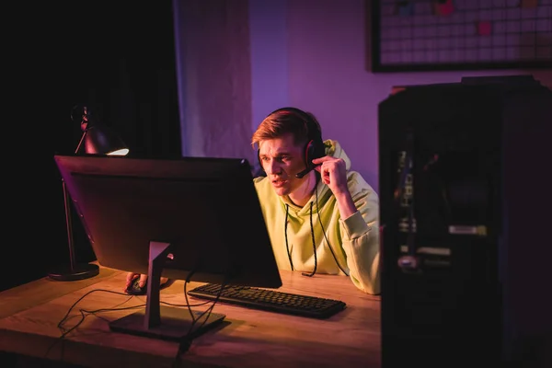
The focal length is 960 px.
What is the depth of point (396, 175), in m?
1.867
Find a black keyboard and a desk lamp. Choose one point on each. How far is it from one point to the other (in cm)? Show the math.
Black keyboard: at (270, 300), depth: about 230.4 cm
Desk lamp: at (86, 145), depth: about 261.8 cm
Offset in the image plane: about 63.2 cm
Depth offset = 261.8 - 230.4 = 31.4 cm
Distance = sqrt(offset in the image plane^2 + depth offset^2) = sqrt(63.2^2 + 31.4^2) = 70.6 cm
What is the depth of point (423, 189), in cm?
185.1
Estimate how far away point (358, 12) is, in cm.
332.2
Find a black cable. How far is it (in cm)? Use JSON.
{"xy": [326, 236], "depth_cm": 277.1}
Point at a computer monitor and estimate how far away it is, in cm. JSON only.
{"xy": [172, 228], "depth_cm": 213.7}
